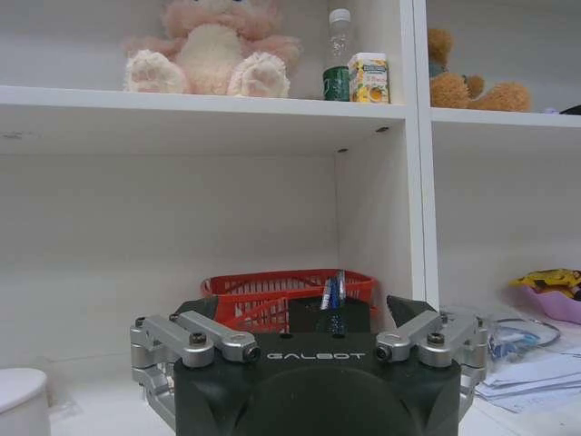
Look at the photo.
distance from camera to the spot at (397, 64) (centimetres)	45.5
depth of the spot at (59, 285) (centimetres)	56.1
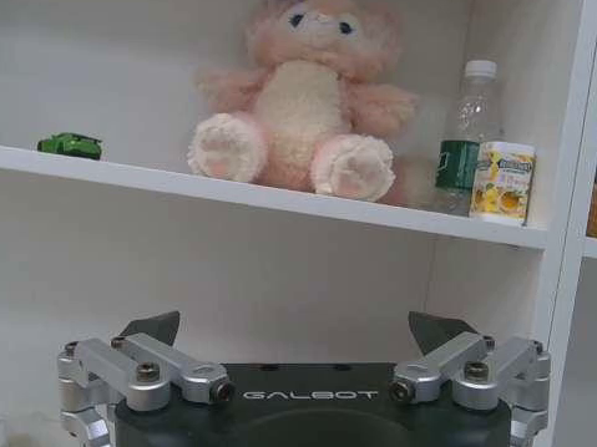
distance from camera to the spot at (182, 288) (centimetres)	65.5
depth of the spot at (4, 82) (centimetres)	60.8
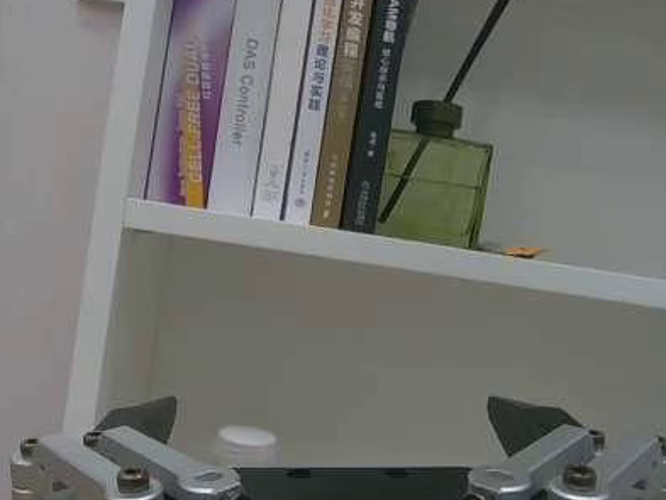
distance from camera to the spot at (356, 244) (centimetres)	41.1
depth of the spot at (483, 324) (centimetres)	67.2
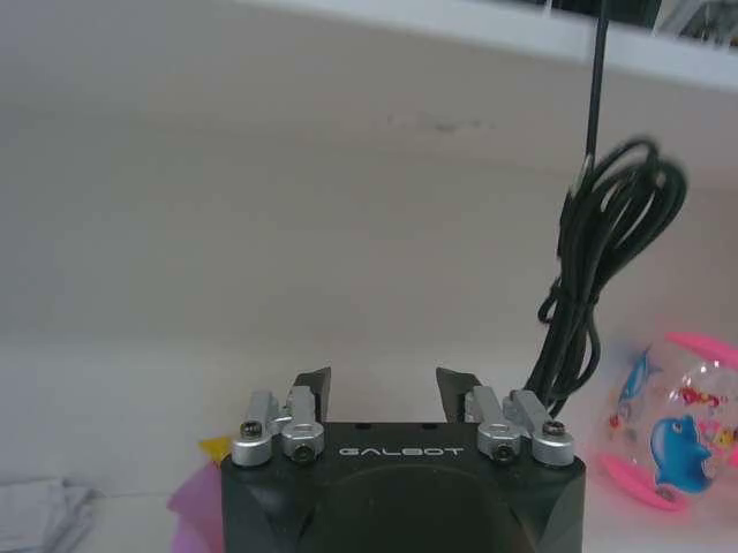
distance from camera to the spot at (521, 65) (centimetres)	20.7
depth of the spot at (444, 301) (centimetres)	45.2
